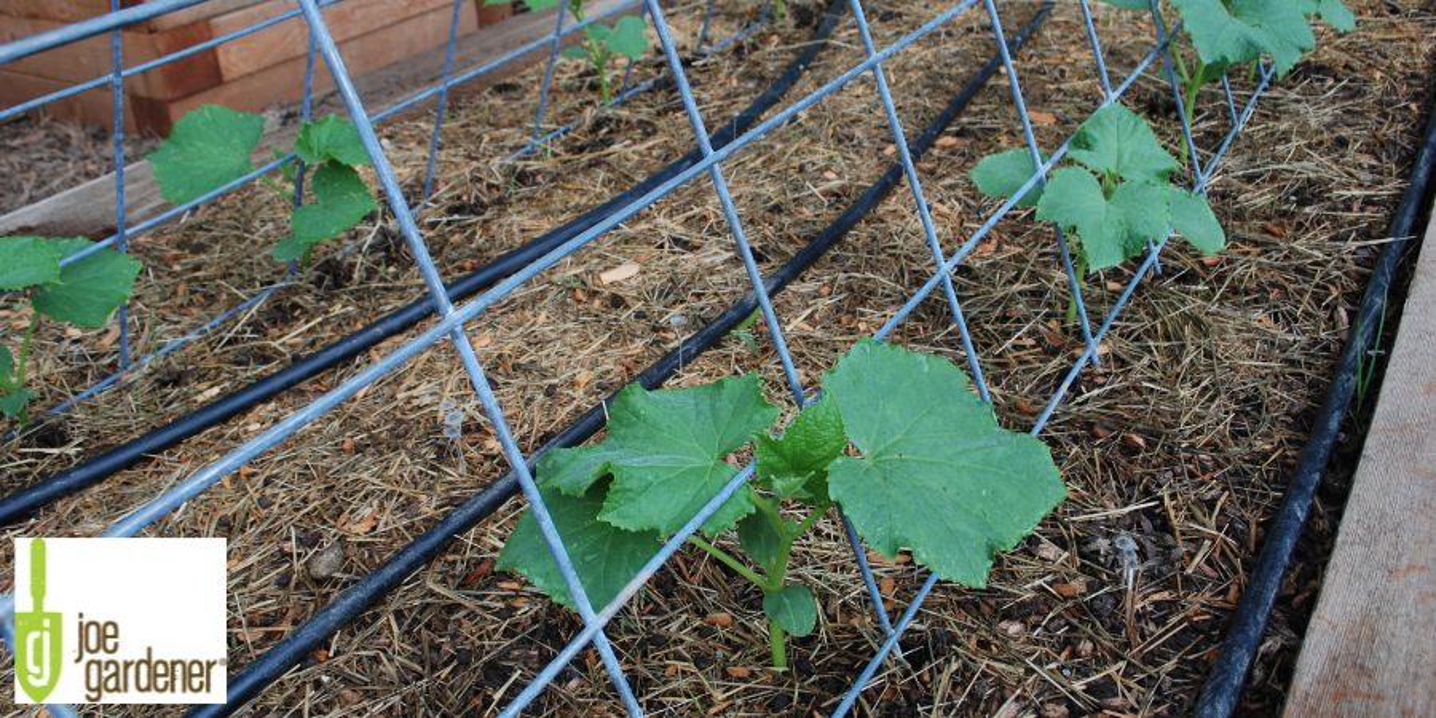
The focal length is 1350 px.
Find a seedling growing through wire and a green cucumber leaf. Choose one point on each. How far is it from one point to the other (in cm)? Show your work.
Seedling growing through wire: at (809, 469), depth ≈ 58.8 cm
Green cucumber leaf: at (932, 465), depth ≈ 59.4 cm
Difference in the image plane ≈ 5.5 cm
Depth difference = 59.4 - 58.8 = 0.6 cm
Total distance = sqrt(difference in the image plane^2 + depth difference^2) = sqrt(5.5^2 + 0.6^2) = 5.5 cm
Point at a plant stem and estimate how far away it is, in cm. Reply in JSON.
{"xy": [24, 364], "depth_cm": 86.2}
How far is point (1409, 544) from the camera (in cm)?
66.9
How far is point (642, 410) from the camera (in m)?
0.610
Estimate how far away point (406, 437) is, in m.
0.825
